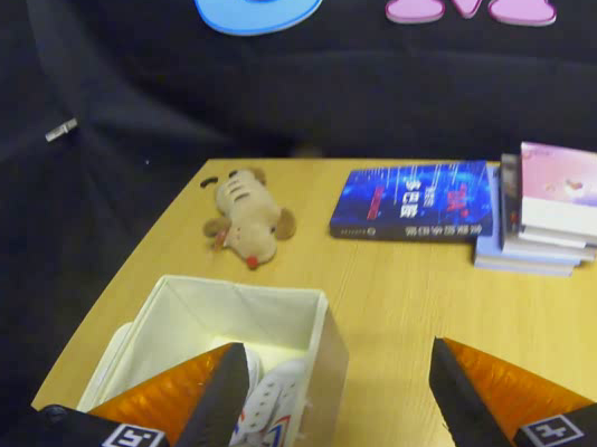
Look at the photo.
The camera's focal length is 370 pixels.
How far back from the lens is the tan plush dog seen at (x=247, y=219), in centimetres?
Estimated at 63.4 centimetres.
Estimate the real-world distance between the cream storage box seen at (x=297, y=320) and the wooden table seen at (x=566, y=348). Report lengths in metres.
Approximately 0.363 metres.
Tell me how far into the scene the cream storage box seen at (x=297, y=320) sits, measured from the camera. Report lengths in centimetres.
About 38.5 centimetres from the camera.
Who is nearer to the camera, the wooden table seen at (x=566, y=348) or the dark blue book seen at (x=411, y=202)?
The wooden table.
